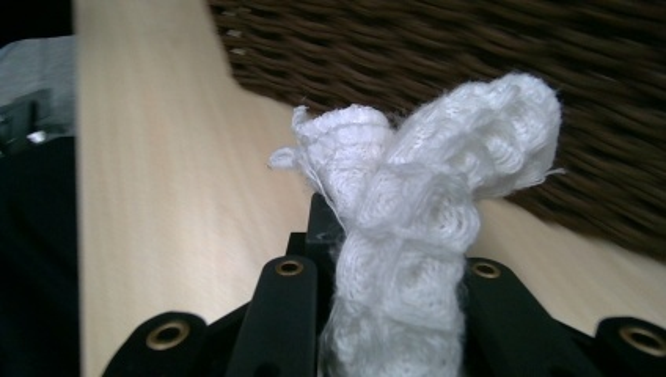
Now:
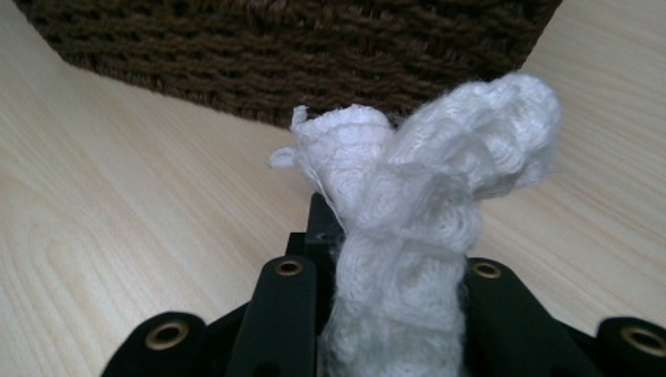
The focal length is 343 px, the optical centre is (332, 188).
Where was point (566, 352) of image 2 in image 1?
on the gripper
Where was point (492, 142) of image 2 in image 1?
moved
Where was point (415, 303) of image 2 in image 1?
moved
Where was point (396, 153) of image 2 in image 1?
moved
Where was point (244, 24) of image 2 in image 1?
out of view
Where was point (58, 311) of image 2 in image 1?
out of view
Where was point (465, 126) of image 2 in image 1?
moved
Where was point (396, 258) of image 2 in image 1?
moved
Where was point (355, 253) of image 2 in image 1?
moved
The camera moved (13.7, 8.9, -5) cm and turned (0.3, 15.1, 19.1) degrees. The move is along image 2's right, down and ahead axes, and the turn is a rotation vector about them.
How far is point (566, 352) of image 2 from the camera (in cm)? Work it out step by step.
Match in image 1: it moves with the camera, so can't triangulate
Depth ~ 5.1 cm
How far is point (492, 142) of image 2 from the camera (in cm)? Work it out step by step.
Match in image 1: it moved, so can't triangulate
Depth ~ 6.9 cm
